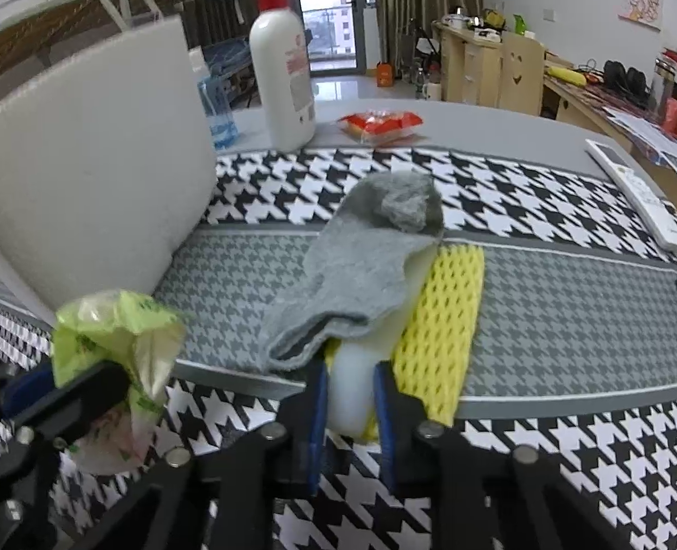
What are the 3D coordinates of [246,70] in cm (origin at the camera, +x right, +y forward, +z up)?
(-102.1, 281.8, 224.8)

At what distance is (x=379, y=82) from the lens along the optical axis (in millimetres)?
2761

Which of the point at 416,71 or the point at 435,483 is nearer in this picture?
the point at 435,483

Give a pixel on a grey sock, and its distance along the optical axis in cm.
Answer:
[354, 278], 15.2 cm

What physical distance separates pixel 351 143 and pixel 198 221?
16.6 cm

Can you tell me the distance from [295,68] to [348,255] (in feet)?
0.649

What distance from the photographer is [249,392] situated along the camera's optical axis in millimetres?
141

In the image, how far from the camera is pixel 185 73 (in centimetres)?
17.0

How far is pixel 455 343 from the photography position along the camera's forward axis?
0.130 metres

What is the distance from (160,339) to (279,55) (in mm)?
247

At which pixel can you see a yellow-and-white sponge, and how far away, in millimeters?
(445, 319), 138 millimeters

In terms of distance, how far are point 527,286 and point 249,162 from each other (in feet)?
0.888

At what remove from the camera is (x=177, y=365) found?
154mm

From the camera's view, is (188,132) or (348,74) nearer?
(188,132)

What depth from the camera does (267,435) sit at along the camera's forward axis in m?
0.075

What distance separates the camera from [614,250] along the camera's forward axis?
176 mm

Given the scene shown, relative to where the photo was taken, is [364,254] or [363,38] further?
[363,38]

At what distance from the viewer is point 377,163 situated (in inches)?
10.50

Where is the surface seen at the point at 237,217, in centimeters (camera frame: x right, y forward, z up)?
(-7.9, 23.5, 4.5)
